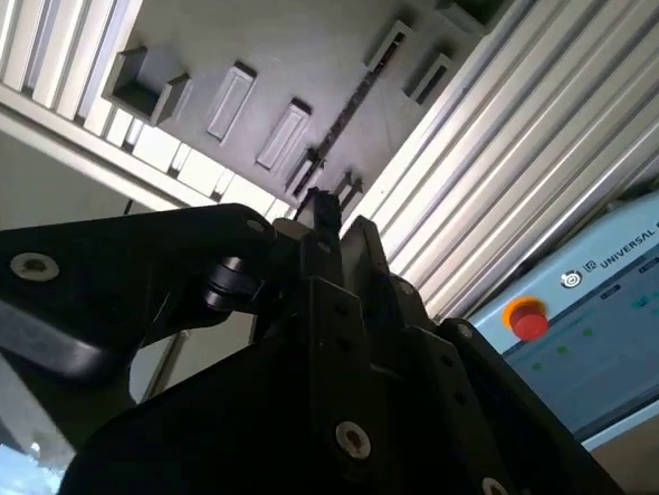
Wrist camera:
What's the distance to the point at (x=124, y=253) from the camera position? 8.2 centimeters
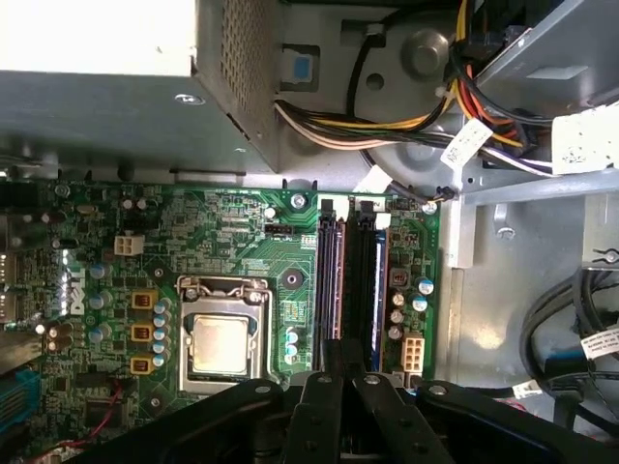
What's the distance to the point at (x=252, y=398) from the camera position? 9.8 centimeters
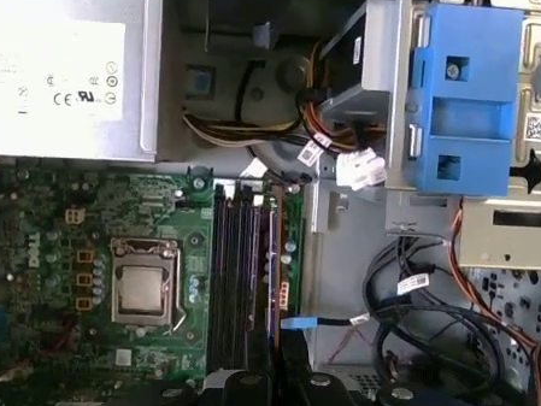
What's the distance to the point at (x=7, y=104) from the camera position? 20.5 centimeters
